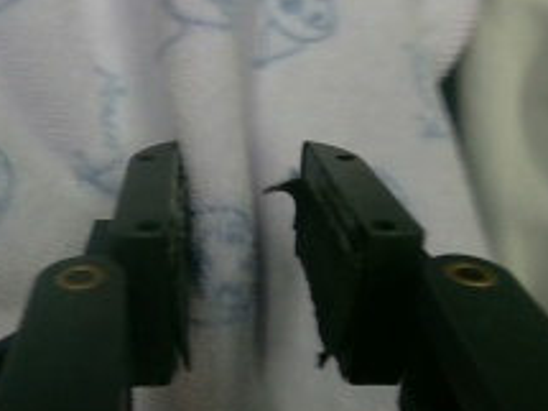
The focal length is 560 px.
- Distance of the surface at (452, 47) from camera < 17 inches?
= Yes.
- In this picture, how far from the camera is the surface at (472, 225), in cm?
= 14.8
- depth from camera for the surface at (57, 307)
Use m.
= 0.064
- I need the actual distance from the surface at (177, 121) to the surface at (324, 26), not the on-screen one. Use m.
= 0.055
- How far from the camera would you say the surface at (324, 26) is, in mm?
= 146
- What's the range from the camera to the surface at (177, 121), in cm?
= 11.3
